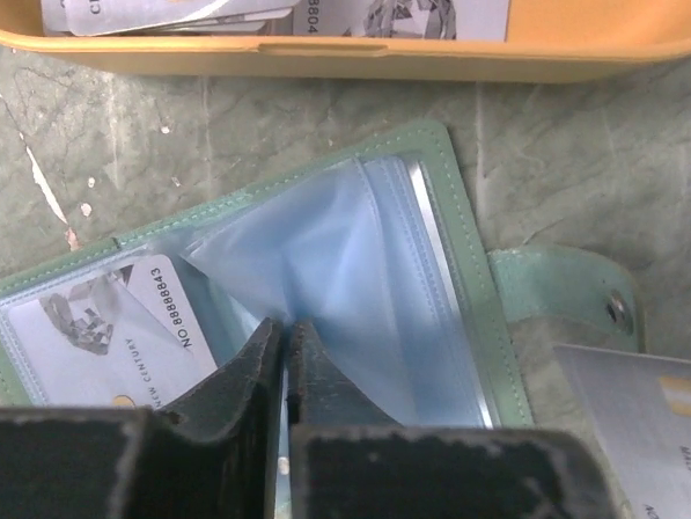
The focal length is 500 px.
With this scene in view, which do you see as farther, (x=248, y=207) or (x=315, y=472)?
(x=248, y=207)

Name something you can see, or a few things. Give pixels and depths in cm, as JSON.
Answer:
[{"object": "open card holder", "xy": [462, 279], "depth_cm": 14.9}, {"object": "orange tray", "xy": [342, 58], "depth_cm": 10.1}]

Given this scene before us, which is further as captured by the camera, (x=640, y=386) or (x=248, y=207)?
(x=248, y=207)

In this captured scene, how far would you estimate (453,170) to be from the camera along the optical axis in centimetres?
14.3

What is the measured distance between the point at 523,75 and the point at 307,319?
0.083m

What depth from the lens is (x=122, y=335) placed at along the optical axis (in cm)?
15.3

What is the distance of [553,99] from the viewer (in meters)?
0.139

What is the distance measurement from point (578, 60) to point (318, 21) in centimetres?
7.0

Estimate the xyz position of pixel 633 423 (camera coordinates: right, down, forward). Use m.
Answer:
(0.067, 0.038, 0.119)

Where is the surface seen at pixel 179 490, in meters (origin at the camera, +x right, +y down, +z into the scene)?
(-0.014, 0.019, 0.041)

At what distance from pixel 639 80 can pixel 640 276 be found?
0.175 feet

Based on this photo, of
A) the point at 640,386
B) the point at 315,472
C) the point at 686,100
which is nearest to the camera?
the point at 315,472

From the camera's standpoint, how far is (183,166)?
0.146 meters

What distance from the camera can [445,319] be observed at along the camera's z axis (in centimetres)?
14.9

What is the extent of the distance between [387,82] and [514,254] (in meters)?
0.060

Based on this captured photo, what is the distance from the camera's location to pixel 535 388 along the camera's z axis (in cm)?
15.5

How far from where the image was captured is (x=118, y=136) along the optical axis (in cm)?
14.5

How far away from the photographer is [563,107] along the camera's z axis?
0.139m
